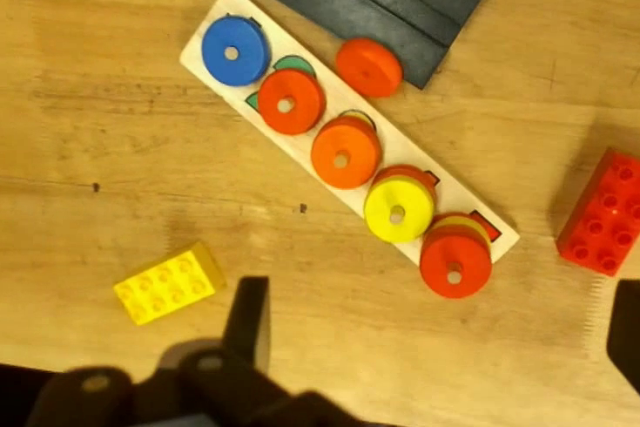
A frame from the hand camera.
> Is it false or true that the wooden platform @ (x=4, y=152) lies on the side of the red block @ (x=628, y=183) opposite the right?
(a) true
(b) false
(a)
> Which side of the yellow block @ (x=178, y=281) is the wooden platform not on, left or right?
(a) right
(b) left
(a)
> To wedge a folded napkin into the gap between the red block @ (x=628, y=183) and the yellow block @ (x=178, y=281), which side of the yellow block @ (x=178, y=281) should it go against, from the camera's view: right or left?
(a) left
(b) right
(b)
